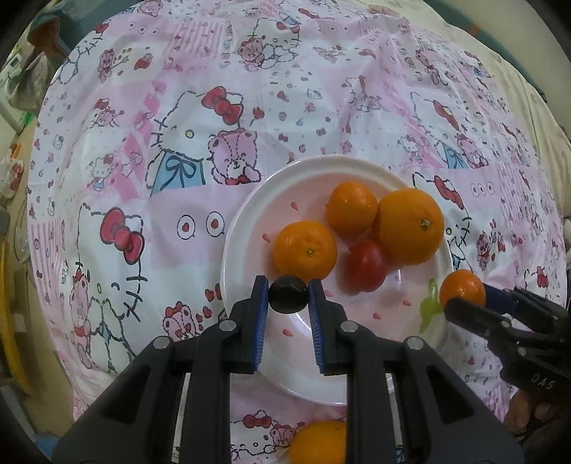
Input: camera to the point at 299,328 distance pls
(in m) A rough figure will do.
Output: 0.15 meters
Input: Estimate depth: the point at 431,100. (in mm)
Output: 249 millimeters
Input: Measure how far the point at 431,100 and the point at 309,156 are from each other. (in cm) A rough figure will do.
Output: 27 centimeters
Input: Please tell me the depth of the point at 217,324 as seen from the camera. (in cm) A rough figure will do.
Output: 8 centimeters
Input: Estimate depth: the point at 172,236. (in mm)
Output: 148 millimeters
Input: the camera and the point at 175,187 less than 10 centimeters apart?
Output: no
